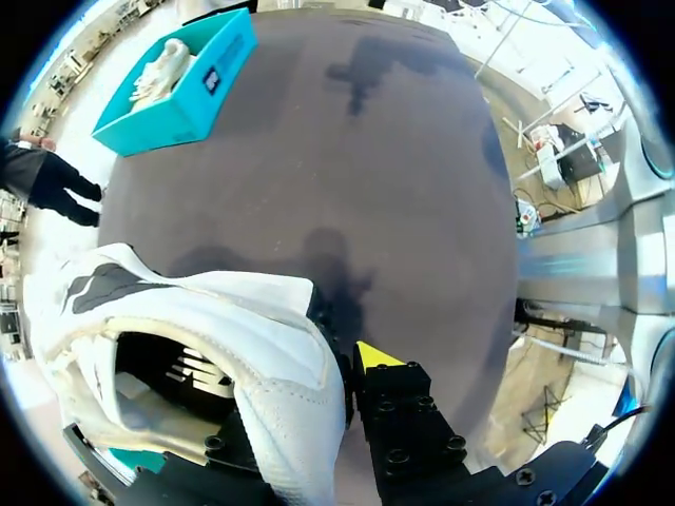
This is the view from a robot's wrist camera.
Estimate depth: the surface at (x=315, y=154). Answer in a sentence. The camera is 0.348 m from the surface at (x=315, y=154).
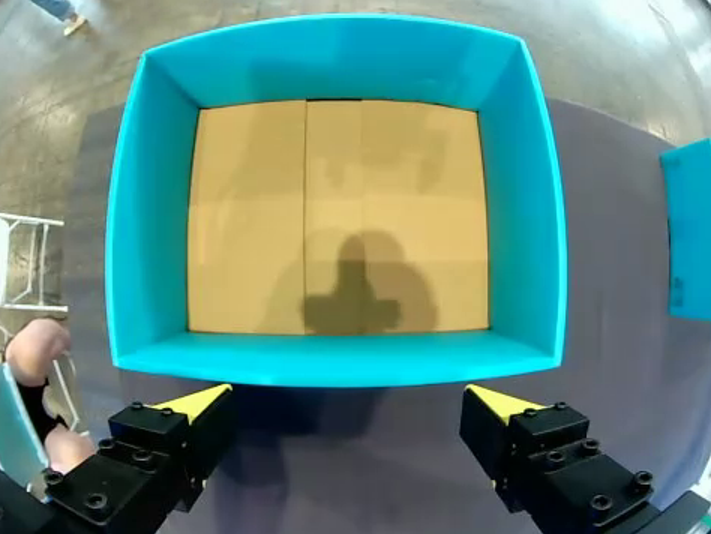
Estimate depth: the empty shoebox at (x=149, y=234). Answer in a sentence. The camera is 0.264 m from the empty shoebox at (x=149, y=234).
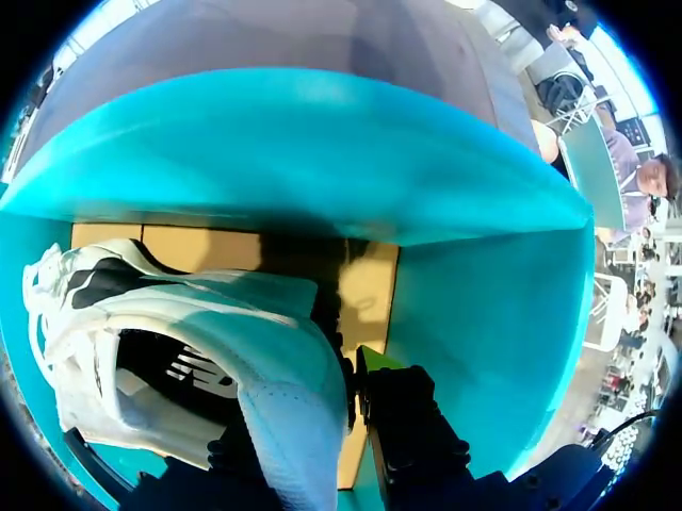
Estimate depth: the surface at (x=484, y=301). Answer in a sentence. The camera is 0.079 m from the surface at (x=484, y=301).
